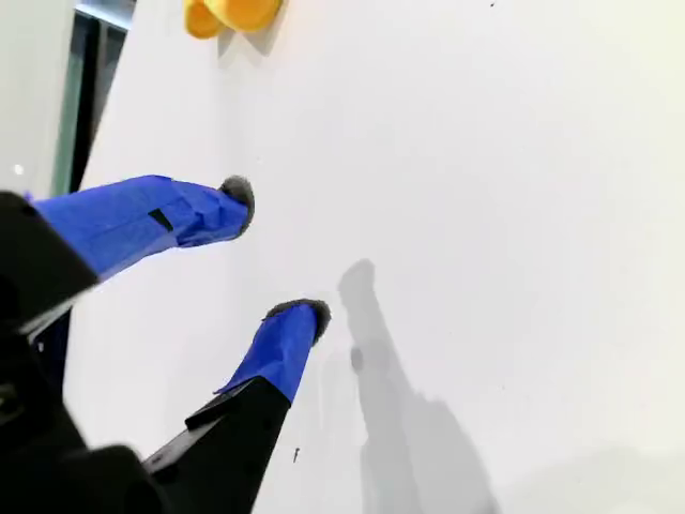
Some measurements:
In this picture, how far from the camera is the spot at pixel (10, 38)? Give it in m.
about 0.930 m
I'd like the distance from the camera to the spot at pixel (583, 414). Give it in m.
about 0.104 m
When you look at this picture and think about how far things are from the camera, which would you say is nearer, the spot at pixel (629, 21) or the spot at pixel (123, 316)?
the spot at pixel (629, 21)
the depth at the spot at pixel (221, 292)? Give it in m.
about 0.233 m
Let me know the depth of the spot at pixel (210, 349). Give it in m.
about 0.232 m
